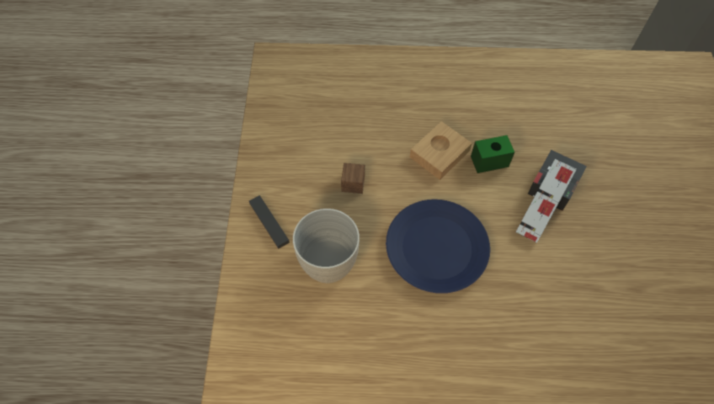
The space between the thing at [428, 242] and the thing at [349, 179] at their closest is 0.08 m.
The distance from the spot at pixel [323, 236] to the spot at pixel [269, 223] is 0.11 m.
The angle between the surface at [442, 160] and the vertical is 90 degrees.
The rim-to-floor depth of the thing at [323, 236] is 0.10 m.
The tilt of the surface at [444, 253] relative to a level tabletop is 0 degrees.
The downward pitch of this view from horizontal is 60 degrees.
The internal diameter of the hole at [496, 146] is 0.02 m.
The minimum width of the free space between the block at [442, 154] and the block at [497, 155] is 0.01 m.
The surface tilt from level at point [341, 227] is 83 degrees.
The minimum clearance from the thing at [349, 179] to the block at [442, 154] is 0.10 m.
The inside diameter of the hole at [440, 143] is 0.04 m.
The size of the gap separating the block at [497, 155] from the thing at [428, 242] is 0.09 m.
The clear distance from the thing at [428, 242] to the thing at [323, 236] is 0.06 m.
